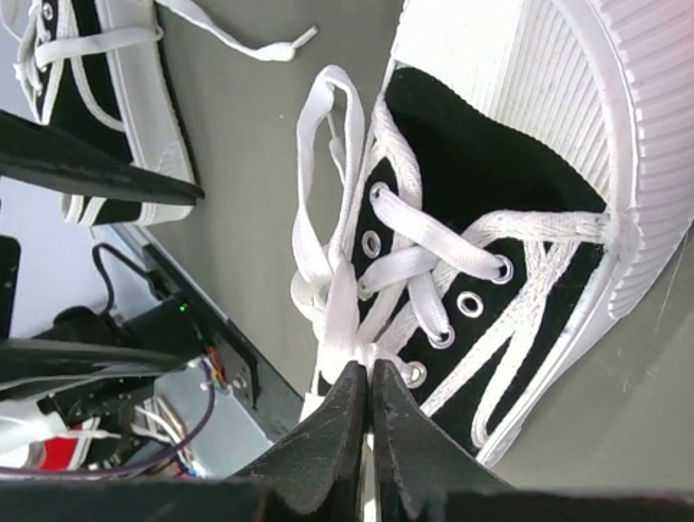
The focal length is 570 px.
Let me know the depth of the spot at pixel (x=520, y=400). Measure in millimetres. 181mm.
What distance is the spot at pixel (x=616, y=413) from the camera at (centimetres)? 20.2cm.
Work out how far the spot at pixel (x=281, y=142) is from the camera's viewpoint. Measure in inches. Roughly 12.1in from the viewpoint.
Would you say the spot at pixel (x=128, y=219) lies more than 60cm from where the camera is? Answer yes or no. no
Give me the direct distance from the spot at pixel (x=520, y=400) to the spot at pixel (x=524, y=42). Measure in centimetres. Estimated: 11.0cm.
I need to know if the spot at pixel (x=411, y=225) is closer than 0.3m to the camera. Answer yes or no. yes
